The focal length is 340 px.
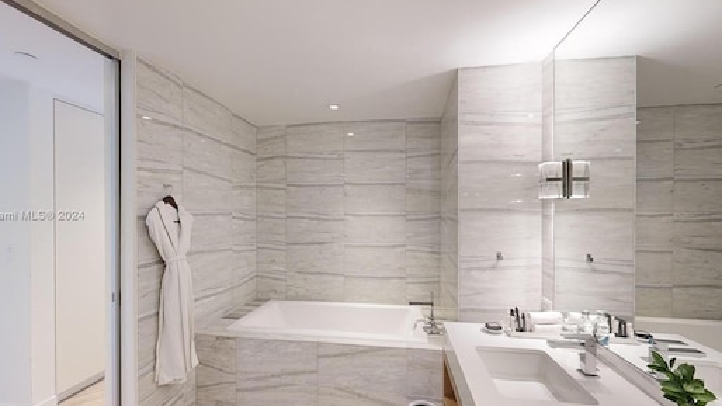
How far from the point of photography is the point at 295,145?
363 cm

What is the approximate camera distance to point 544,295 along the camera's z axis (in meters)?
2.13

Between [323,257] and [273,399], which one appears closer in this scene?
[273,399]

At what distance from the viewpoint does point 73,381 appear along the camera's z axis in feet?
8.88

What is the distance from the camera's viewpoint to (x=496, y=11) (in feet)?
5.31

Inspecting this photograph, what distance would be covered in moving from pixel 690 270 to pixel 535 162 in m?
1.13

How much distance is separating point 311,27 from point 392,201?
6.63 ft

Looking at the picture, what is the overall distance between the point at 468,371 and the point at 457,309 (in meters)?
0.75

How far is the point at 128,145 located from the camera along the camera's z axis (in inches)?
77.9

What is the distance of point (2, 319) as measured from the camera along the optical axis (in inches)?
94.0

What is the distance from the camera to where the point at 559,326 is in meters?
1.89

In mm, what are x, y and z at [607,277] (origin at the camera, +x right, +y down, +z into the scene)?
(1155, 353, 1589)

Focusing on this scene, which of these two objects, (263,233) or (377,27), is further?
(263,233)

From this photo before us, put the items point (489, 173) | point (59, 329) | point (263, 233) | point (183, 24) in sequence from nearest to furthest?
point (183, 24) < point (489, 173) < point (59, 329) < point (263, 233)

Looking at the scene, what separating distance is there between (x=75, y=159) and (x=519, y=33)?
3435 mm

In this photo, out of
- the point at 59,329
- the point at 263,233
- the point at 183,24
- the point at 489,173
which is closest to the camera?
the point at 183,24

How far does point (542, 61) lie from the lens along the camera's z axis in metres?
2.17

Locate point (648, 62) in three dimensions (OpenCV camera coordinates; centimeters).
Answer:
(113, -55, 137)

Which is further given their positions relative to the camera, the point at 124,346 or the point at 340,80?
the point at 340,80

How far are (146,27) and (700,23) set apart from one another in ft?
7.64

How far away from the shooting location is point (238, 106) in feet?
9.95

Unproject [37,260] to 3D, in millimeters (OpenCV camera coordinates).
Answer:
(-2423, 434, 2438)

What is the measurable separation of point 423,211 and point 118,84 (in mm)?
2625
